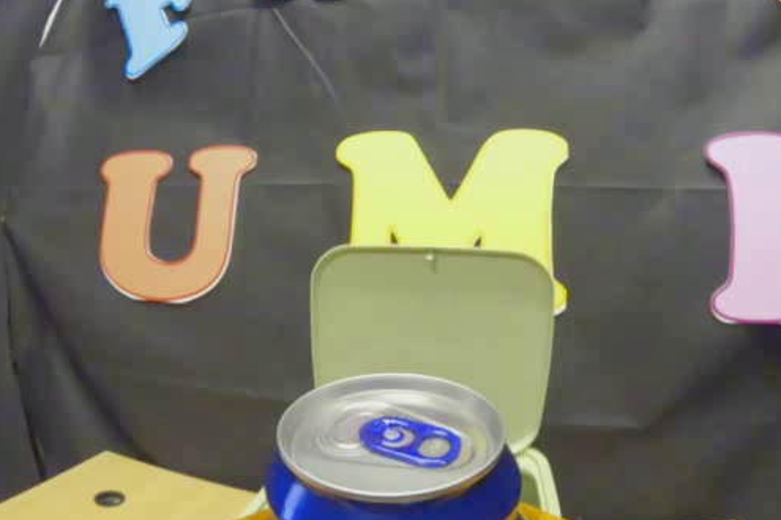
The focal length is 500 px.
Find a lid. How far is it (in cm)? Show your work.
Position in the image: (436, 311)
Endpoints: (311, 333), (550, 354)
Size in the image = sqrt((550 - 311)^2 + (354 - 333)^2) = 240 px
Physical size: about 19.5 cm
Distance = focal length * physical size / size in the image = 500 * 19.5 / 240 = 40.6 cm
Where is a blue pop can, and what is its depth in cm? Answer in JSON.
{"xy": [393, 484], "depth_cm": 9.9}
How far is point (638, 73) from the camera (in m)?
0.624
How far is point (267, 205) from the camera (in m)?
0.784
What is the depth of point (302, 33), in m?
0.756
